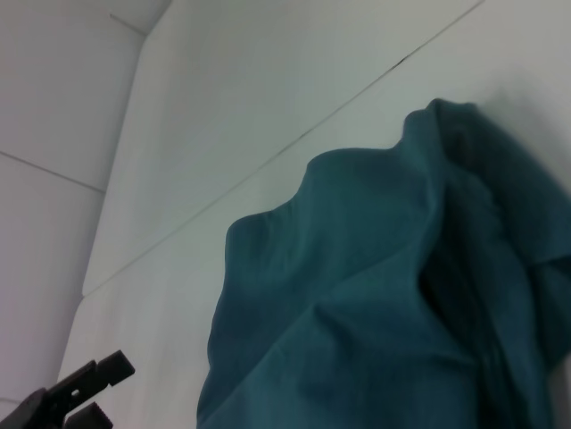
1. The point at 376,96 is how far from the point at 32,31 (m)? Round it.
0.85 meters
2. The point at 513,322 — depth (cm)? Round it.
25 centimeters
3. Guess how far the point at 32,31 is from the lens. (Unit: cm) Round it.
101 centimeters
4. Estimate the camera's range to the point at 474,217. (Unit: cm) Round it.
27 centimeters
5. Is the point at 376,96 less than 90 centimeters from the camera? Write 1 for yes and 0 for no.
1
